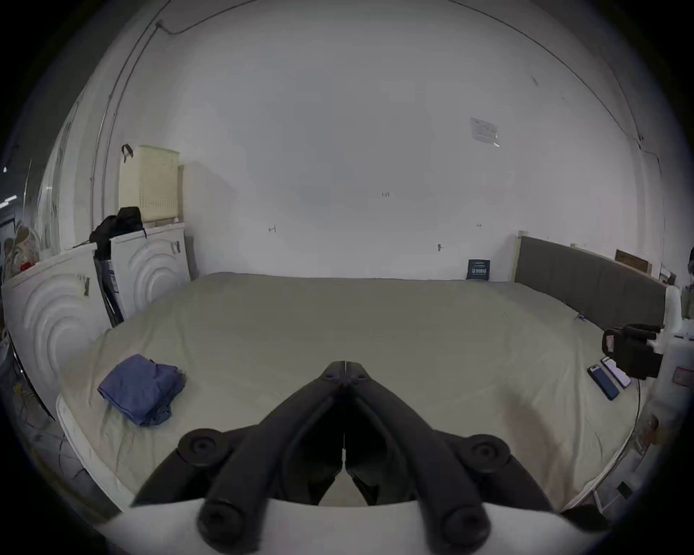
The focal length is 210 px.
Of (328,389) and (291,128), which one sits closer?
(328,389)

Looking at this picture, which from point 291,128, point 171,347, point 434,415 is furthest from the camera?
point 291,128

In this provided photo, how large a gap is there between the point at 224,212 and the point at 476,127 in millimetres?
1672

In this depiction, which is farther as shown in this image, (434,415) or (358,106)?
(358,106)

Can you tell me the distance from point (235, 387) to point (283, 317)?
0.327m

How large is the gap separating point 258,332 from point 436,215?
1060 millimetres

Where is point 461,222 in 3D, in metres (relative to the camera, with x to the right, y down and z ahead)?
(0.677, -0.334, 1.072)

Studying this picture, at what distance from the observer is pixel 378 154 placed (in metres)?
0.975

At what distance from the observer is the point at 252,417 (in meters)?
0.284

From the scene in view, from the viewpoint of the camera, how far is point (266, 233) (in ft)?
3.657

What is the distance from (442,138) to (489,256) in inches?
31.15

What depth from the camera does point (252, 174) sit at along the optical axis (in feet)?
3.313

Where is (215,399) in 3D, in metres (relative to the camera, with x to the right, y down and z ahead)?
(-0.261, 0.241, 0.305)

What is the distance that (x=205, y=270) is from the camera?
46.88 inches

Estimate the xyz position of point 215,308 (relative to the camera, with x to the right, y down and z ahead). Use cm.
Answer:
(-50.9, 11.5, 68.6)

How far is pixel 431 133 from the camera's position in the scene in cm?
92.2

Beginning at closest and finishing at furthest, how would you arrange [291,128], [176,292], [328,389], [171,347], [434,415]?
[328,389]
[434,415]
[171,347]
[176,292]
[291,128]

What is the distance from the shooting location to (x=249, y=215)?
1.084 metres

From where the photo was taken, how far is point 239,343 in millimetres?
493

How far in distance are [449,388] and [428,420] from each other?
102mm

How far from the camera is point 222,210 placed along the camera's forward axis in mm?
1073

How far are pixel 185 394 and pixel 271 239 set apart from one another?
96.2 centimetres
